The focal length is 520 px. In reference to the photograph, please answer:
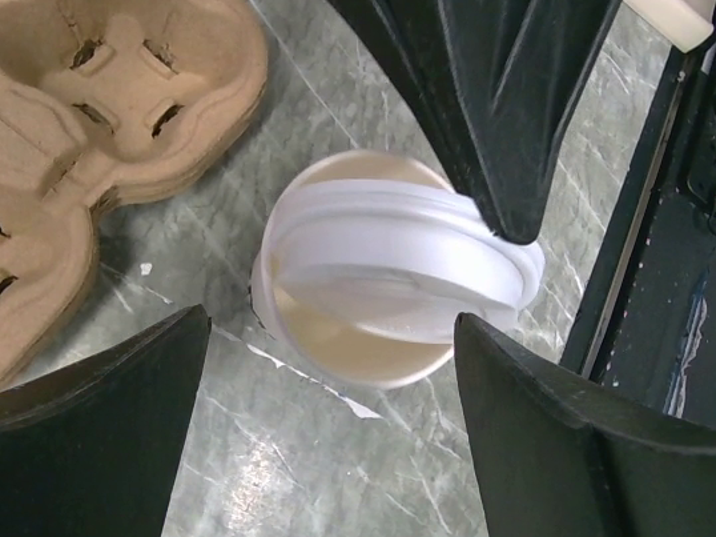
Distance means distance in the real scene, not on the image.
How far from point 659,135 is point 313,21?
0.29m

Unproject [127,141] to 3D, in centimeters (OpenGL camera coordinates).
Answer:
(-10.8, 5.9, -24.0)

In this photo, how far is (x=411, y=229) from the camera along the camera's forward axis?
0.436 ft

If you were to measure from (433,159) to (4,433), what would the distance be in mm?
301

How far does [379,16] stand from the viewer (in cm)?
12.4

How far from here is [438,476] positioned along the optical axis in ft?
1.02

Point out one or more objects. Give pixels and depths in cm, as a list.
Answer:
- cup [341, 361]: 18.0 cm

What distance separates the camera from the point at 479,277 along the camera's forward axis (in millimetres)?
137

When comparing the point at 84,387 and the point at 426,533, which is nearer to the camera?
the point at 84,387

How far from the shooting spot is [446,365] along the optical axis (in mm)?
321

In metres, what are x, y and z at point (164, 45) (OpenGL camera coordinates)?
(-0.093, 0.107, -0.247)

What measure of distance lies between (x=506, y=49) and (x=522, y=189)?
0.112 ft

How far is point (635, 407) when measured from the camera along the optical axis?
0.278 ft

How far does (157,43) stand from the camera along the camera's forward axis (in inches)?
9.76

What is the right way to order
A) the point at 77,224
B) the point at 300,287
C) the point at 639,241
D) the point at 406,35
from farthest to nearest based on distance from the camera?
the point at 639,241
the point at 77,224
the point at 300,287
the point at 406,35

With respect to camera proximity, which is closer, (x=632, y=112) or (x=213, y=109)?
(x=213, y=109)

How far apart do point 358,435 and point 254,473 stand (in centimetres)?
6.0

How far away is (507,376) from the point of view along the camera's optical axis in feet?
0.33
